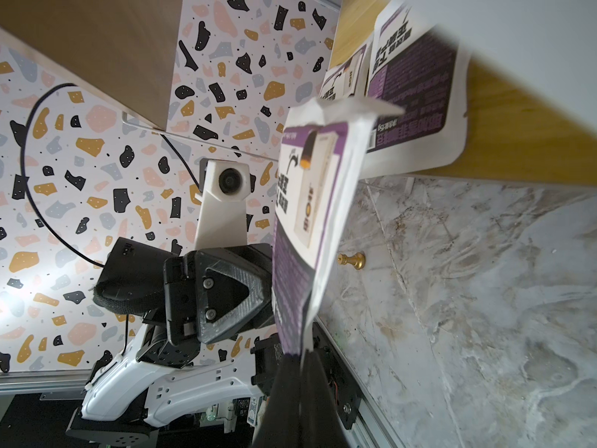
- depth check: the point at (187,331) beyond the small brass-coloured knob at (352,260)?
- No.
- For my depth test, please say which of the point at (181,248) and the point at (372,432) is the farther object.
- The point at (181,248).
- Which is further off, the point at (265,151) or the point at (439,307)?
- The point at (265,151).
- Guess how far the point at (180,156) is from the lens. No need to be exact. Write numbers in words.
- Six hundred thirty-seven millimetres.
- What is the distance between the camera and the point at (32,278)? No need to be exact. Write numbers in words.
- Five hundred ninety-nine millimetres.
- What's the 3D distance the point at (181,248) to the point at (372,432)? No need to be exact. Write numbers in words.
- Five hundred seventy-four millimetres.
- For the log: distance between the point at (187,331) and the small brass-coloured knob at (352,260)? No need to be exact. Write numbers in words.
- Three hundred nine millimetres.
